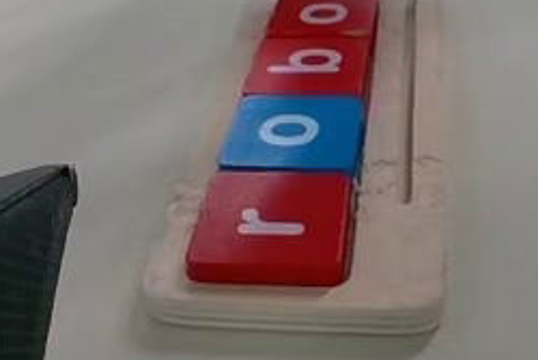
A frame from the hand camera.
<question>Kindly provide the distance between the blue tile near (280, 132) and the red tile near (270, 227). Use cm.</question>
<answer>3.6 centimetres</answer>
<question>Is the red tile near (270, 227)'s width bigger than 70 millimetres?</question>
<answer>nope</answer>
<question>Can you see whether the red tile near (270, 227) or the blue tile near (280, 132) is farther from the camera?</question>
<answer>the blue tile</answer>
